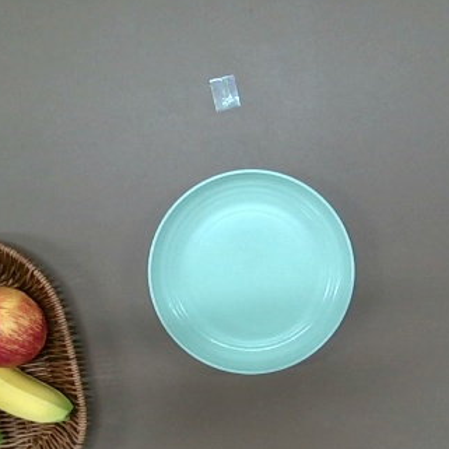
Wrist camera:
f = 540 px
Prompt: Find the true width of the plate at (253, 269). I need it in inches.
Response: 7.7 inches

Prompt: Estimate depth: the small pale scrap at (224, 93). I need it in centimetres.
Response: 50.8 centimetres

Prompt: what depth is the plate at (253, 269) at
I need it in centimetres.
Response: 53.5 centimetres

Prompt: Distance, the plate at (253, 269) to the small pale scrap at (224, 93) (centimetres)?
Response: 16.9 centimetres

